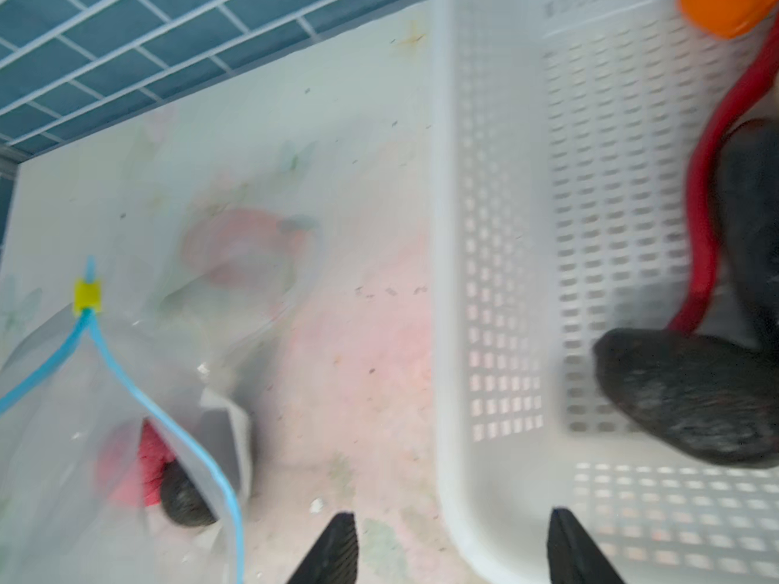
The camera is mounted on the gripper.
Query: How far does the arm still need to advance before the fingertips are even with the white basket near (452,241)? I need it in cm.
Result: Around 11.2 centimetres
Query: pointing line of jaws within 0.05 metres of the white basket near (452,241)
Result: Yes
